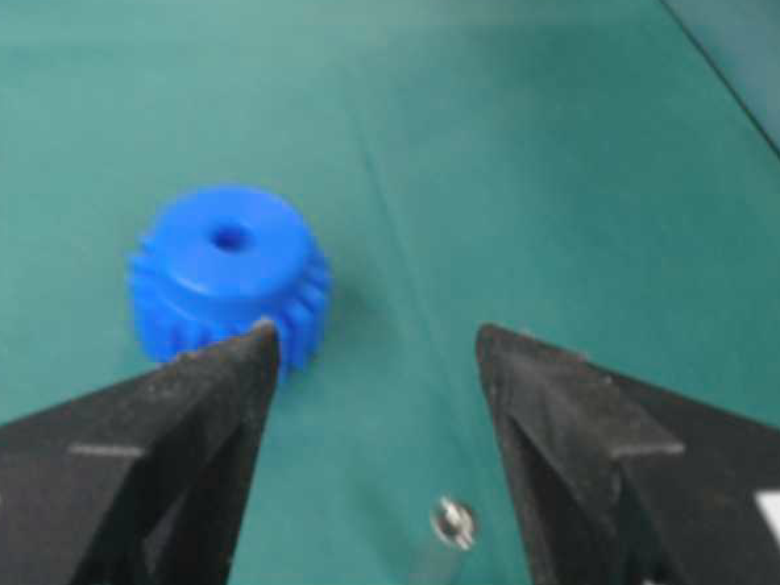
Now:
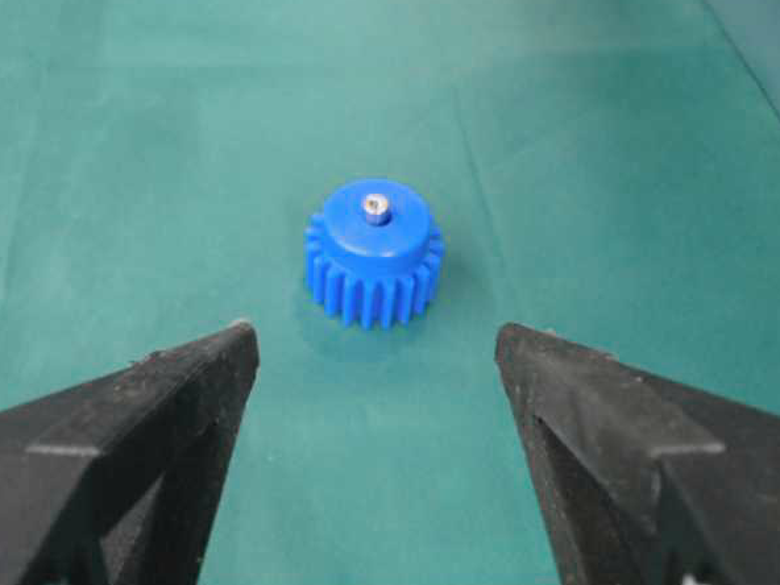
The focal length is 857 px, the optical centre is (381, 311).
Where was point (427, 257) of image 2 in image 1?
[305, 291]
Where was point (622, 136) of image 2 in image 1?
[552, 122]
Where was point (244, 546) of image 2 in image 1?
out of view
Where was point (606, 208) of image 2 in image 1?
[540, 214]
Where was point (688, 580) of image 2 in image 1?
on the gripper
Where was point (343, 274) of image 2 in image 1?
[182, 323]
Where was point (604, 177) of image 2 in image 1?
[534, 174]
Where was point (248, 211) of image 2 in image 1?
[63, 234]
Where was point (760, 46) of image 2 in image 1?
[706, 14]
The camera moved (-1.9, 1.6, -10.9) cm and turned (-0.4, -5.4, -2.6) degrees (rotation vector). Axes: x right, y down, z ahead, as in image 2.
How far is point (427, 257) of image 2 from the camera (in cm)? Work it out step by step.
Match in image 1: (305, 291)
Lens distortion: small
Without the rotation = (305, 291) rotated by (0.4, 5.4, 2.6) degrees = (387, 284)
Shift in x = 387 - 427 = -40 px
Pixels from centre = 387 - 381 = 6 px
Depth = (focal length × move right - pixels from centre × move ahead) / shift = (857 × (-1.9) - 6 × (-10.9)) / (-40) = (-1628.3 - (-65.4)) / (-40) = -1562.9 / (-40) = 39.1 cm
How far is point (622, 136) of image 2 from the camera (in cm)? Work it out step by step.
Match in image 1: (552, 122)
Lens distortion: small
Without the rotation = (552, 122) rotated by (0.4, 5.4, 2.6) degrees = (647, 121)
Shift in x = 647 - 622 = 25 px
Pixels from centre = 647 - 381 = 266 px
Depth = (focal length × move right - pixels from centre × move ahead) / shift = (857 × (-1.9) - 266 × (-10.9)) / 25 = (-1628.3 - (-2899.4)) / 25 = 1271.1 / 25 = 50.8 cm
